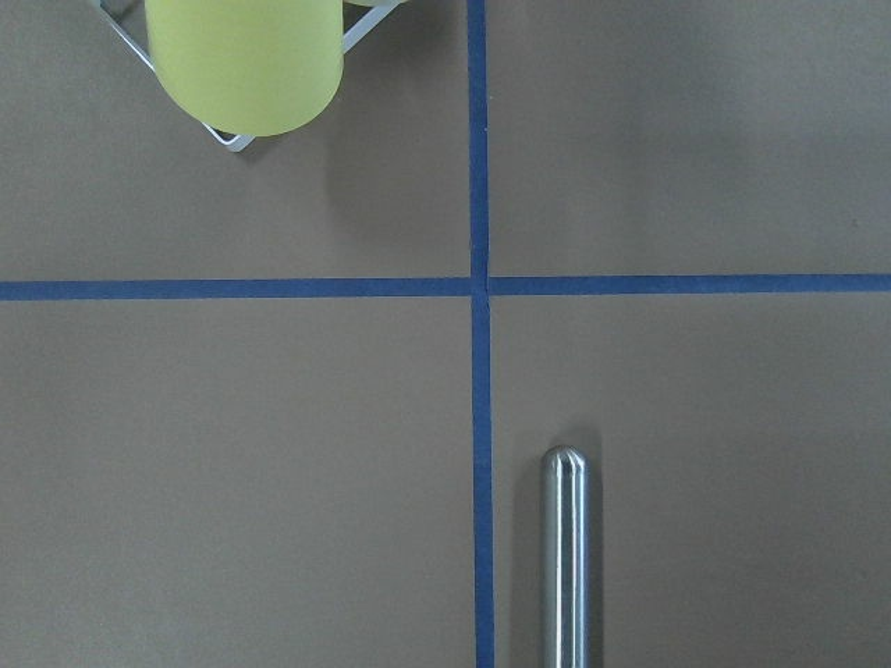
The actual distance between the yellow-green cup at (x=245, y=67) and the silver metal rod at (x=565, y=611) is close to 29.5 cm.
